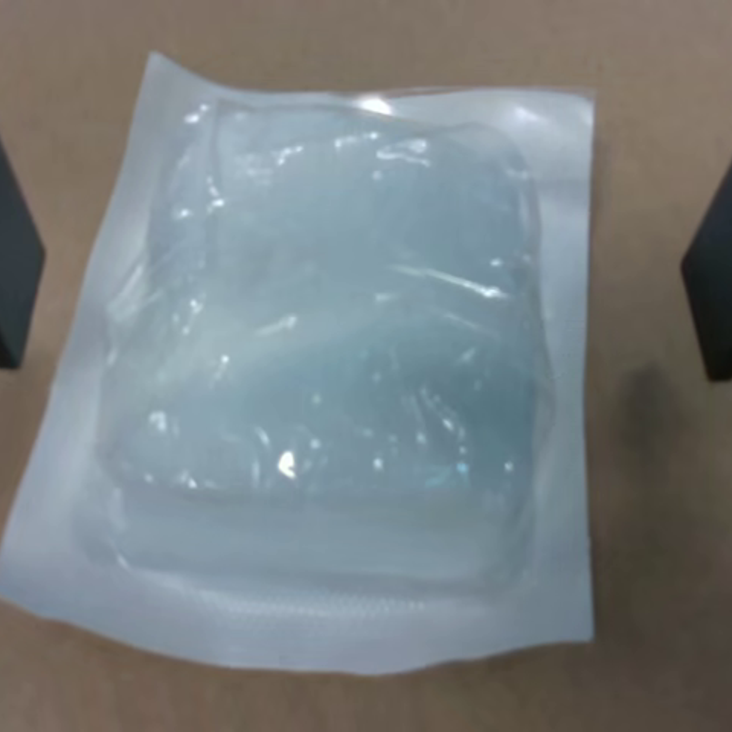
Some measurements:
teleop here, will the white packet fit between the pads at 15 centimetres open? yep
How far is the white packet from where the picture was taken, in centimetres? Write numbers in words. ten centimetres
